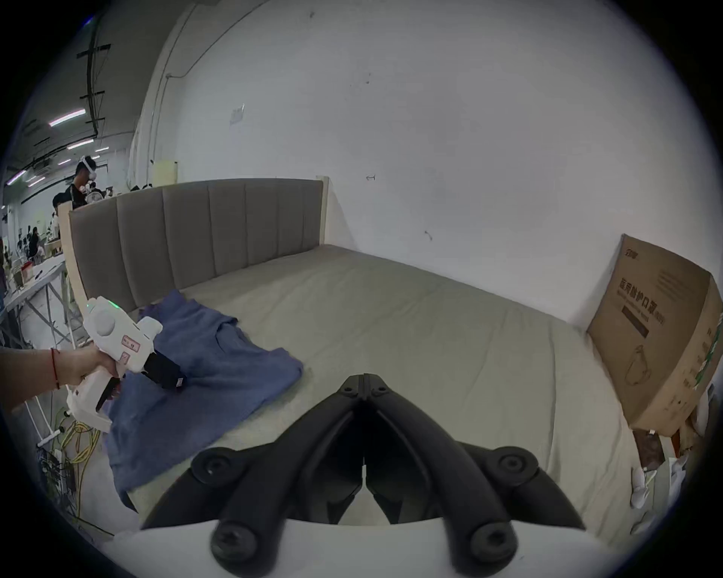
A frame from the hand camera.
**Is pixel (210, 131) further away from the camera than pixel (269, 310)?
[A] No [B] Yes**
B

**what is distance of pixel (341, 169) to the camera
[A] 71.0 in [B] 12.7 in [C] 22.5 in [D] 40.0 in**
D

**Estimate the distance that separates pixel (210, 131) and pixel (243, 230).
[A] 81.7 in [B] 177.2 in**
A

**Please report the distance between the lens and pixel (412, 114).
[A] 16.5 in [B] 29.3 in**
B

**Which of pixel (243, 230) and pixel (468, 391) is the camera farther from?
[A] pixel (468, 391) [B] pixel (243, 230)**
B

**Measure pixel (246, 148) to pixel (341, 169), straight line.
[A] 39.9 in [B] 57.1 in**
A

